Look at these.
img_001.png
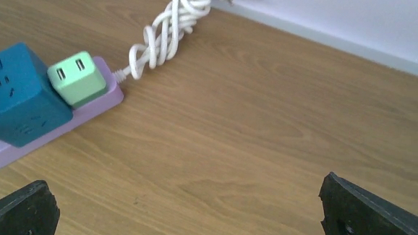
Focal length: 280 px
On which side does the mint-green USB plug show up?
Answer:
left
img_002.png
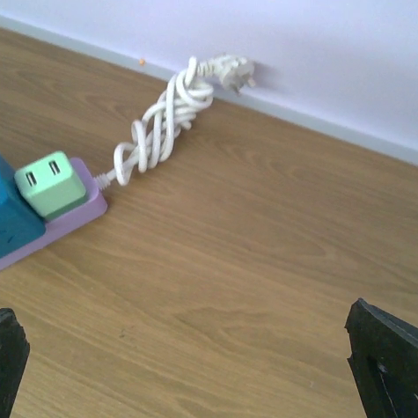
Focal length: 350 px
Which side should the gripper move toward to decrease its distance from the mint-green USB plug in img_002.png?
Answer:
left
